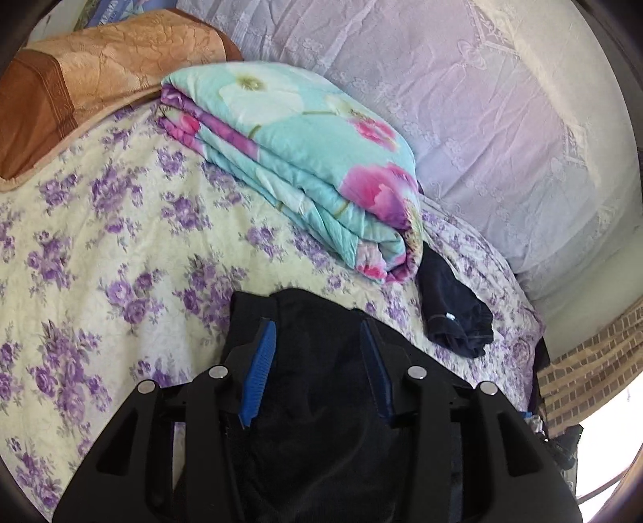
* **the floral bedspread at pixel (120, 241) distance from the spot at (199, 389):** 0.166 metres
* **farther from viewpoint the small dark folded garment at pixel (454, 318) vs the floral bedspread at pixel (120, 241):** the small dark folded garment
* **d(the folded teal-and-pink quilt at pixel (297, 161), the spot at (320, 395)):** 0.249 metres
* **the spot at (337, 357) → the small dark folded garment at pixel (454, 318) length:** 0.287 metres
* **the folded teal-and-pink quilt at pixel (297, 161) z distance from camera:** 0.273 metres
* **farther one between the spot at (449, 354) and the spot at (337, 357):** the spot at (449, 354)
